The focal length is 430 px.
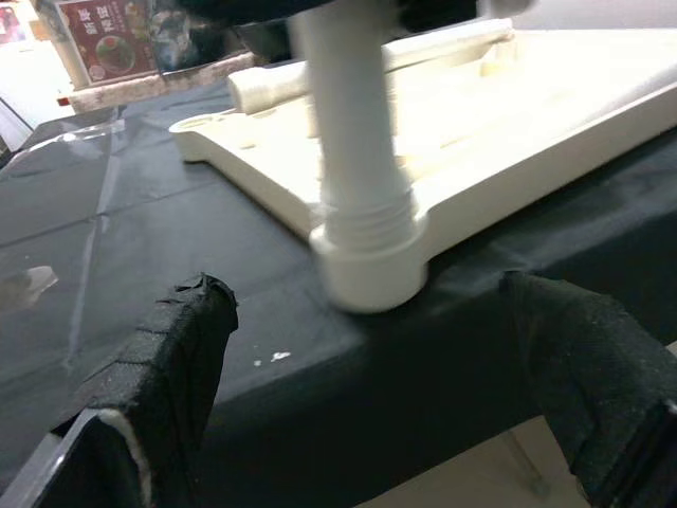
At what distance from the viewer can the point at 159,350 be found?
69 mm

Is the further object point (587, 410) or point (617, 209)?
point (617, 209)

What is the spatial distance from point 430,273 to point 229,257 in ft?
0.434

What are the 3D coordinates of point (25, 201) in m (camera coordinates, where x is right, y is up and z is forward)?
(-0.322, 0.054, 0.433)

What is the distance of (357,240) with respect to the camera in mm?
171

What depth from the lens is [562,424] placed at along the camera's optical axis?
0.079m

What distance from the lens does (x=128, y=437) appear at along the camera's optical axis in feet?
0.194

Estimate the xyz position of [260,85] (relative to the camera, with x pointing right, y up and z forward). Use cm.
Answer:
(-8.8, 18.4, 46.3)

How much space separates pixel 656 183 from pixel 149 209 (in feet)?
1.217

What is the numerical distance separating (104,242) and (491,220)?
279 millimetres

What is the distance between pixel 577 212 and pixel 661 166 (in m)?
0.079

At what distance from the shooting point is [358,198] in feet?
0.500

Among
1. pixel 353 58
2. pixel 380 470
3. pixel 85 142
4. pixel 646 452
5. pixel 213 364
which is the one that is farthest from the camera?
pixel 85 142

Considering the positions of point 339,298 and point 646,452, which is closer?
point 646,452

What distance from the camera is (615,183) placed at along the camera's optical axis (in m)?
0.258

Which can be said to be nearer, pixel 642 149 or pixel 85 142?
pixel 642 149

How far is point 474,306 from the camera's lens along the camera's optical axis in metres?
0.193

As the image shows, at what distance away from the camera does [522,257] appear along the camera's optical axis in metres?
0.214

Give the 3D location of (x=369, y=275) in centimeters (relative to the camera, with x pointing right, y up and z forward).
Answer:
(1.2, -0.9, 18.0)

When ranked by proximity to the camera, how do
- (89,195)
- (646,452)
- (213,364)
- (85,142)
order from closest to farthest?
(646,452) → (213,364) → (89,195) → (85,142)

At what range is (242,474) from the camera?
175 millimetres

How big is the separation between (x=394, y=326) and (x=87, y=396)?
0.143 m

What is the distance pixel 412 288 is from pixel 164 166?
36.2 centimetres
